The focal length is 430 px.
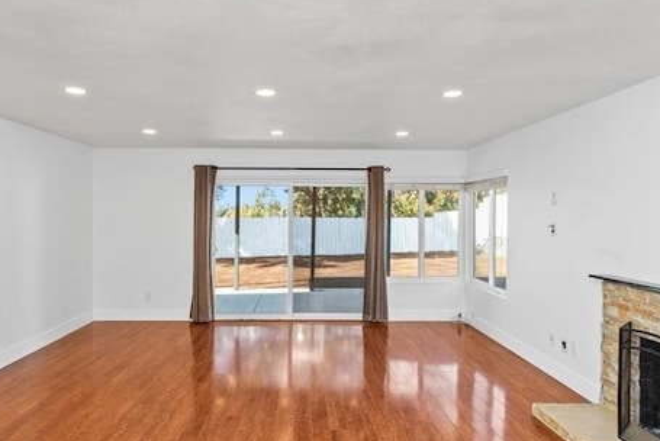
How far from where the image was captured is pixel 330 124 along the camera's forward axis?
4468mm

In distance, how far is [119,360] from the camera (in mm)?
4428

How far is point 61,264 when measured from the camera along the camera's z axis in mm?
5219

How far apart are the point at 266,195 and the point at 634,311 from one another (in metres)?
4.56

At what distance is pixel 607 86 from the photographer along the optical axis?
10.9 ft

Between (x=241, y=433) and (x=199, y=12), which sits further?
(x=241, y=433)

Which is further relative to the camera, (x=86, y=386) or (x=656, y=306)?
(x=86, y=386)

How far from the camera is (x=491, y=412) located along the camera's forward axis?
136 inches

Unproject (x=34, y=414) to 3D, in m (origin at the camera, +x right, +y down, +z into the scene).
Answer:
(-2.30, 1.50, 3.18)

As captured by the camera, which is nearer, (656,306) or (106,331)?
(656,306)

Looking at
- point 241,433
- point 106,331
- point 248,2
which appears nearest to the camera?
point 248,2

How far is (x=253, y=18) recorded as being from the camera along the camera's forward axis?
79.5 inches

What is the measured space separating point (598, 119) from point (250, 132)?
3.32 m

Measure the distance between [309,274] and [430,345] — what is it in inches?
82.5

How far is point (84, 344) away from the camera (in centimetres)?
494

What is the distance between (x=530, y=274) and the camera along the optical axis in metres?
4.69

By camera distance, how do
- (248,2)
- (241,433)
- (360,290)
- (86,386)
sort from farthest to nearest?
(360,290)
(86,386)
(241,433)
(248,2)

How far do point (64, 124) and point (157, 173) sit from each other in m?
1.75

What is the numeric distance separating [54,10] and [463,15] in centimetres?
190

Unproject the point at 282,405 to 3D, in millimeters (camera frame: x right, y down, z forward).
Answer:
(-396, 1495, 3453)

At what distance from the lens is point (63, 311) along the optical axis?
17.3ft

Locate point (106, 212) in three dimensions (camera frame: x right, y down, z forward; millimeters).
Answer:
(-3257, -116, 6037)

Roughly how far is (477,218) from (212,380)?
423cm
